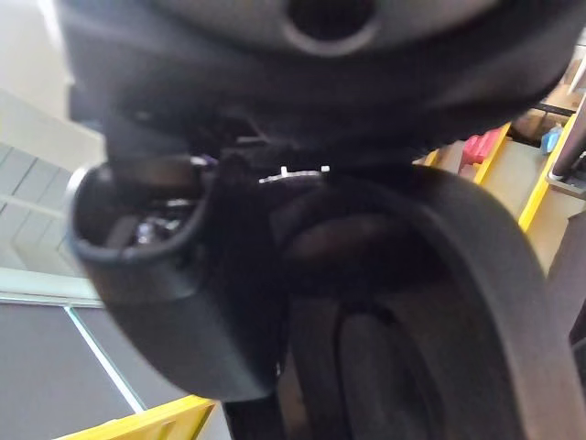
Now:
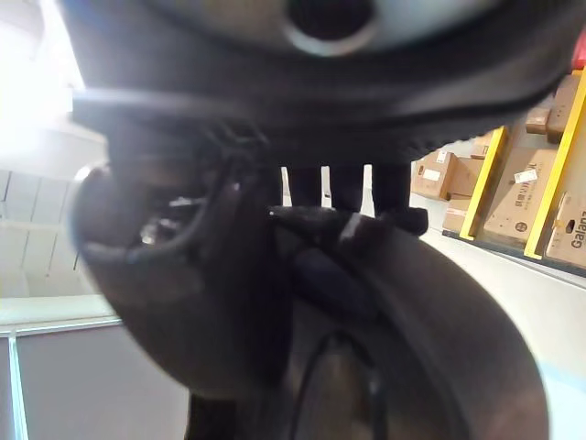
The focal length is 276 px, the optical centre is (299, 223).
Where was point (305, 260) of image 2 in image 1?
moved
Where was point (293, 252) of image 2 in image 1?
moved
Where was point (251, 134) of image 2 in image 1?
on the gripper
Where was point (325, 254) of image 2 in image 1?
moved
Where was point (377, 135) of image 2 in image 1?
on the gripper
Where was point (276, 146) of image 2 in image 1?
on the gripper
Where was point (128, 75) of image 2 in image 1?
moved
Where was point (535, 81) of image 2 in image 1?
on the gripper
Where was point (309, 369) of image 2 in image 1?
moved
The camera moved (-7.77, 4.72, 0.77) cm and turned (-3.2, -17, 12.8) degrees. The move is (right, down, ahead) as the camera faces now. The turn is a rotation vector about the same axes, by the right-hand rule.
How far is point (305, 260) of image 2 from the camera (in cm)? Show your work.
Match in image 1: it moved, so can't triangulate
Estimated depth ~ 6.8 cm
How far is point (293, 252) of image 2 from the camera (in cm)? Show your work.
Match in image 1: it moved, so can't triangulate
Estimated depth ~ 6.9 cm
